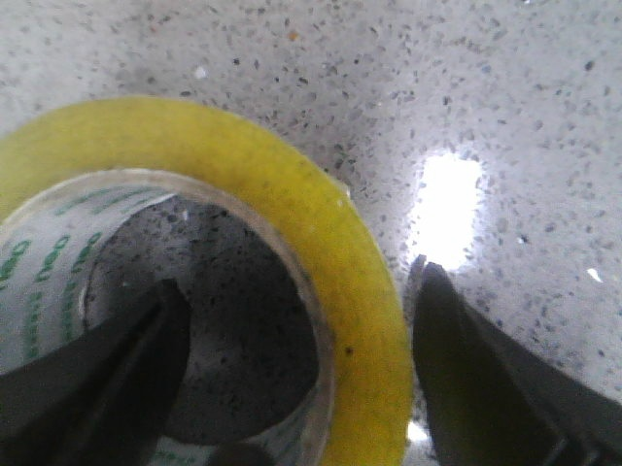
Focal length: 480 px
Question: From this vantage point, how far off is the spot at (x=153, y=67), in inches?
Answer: Roughly 6 inches

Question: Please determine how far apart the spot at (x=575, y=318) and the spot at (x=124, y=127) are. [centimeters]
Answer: Roughly 13 centimeters

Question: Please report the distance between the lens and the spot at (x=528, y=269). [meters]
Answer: Roughly 0.13 meters

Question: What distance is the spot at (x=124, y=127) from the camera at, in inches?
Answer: Roughly 4 inches

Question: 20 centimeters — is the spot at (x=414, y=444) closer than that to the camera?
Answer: Yes

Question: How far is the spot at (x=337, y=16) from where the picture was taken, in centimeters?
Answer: Roughly 14 centimeters

